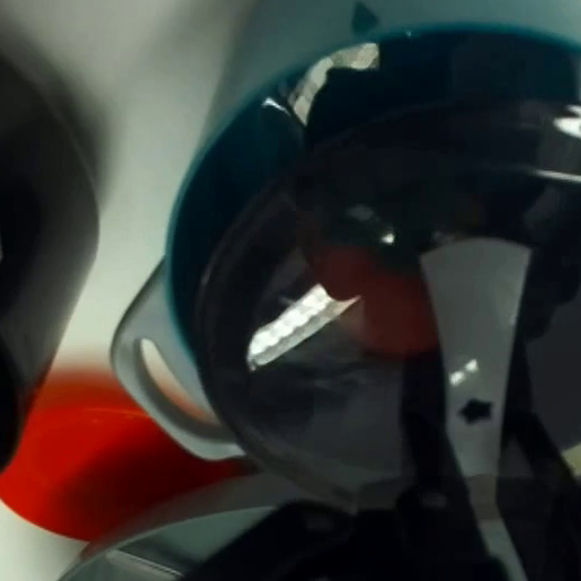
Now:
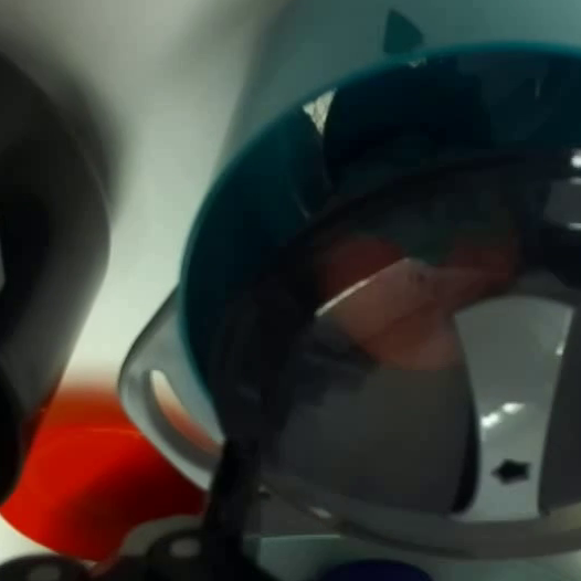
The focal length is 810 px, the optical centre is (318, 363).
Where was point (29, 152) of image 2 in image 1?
[21, 138]
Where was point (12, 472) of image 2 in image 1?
[11, 444]
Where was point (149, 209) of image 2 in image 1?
[135, 195]
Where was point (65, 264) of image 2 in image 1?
[57, 244]
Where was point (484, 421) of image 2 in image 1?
[449, 364]
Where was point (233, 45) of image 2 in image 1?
[212, 36]
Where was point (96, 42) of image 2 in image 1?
[82, 35]
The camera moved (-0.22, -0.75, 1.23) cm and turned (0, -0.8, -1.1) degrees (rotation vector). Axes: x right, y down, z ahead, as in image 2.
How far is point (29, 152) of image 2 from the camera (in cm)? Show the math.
Same point in image 1: (21, 138)
Lens distortion: small
With the camera's turn undone = (21, 138) rotated by (0, 0.8, 1.1) degrees = (38, 134)
Disparity in y = 134 - 152 = -18 px
Pixels from centre = 134 - 363 = -229 px
Depth = (focal length · move down - pixels from centre · move ahead) / disparity = (810 · (-0.75) - (-229) · 1.23) / (-18) = (-607.5 - (-281.67)) / (-18) = -325.83 / (-18) = 18.1 cm
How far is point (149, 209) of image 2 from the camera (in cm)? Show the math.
Same point in image 1: (135, 195)
Lens distortion: small
With the camera's turn undone = (135, 195) rotated by (0, 0.8, 1.1) degrees = (150, 192)
Disparity in y = 192 - 209 = -17 px
Pixels from centre = 192 - 363 = -171 px
Depth = (focal length · move down - pixels from centre · move ahead) / disparity = (810 · (-0.75) - (-171) · 1.23) / (-17) = (-607.5 - (-210.33)) / (-17) = -397.17 / (-17) = 23.4 cm
